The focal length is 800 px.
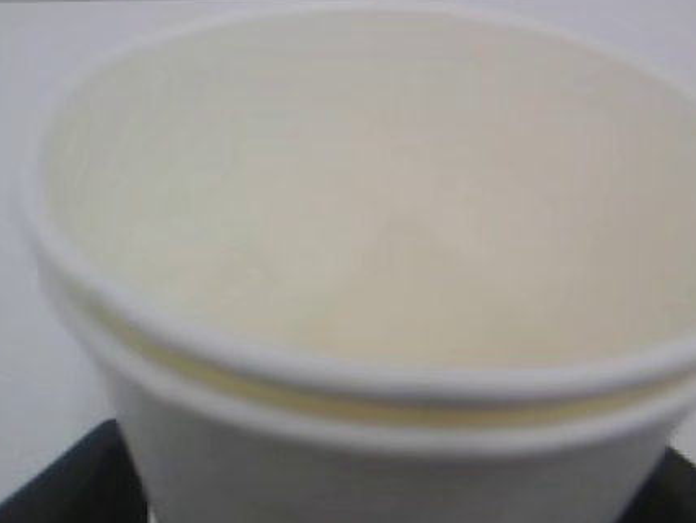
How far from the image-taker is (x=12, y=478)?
15.2 centimetres

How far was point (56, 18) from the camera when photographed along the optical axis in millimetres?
327

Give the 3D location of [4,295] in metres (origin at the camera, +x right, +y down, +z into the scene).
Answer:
(-0.082, 0.008, 0.193)

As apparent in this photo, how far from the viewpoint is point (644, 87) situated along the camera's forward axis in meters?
0.283

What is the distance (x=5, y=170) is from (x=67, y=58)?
79mm

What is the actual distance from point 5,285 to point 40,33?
0.516 ft

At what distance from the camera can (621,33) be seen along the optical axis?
0.334 metres

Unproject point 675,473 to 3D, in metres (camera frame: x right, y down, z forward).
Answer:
(0.039, 0.025, 0.095)

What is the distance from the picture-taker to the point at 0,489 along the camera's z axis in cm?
15.0

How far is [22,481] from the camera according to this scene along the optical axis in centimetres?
15.2

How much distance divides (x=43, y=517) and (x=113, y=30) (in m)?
0.268

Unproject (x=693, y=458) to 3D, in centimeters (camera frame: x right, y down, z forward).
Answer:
(6.9, 3.9, 16.1)

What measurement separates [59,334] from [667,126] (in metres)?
0.197

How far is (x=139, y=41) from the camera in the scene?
12.40 inches

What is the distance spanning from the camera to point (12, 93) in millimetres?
275

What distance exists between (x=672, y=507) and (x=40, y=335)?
0.141 meters

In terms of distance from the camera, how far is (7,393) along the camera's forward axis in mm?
169
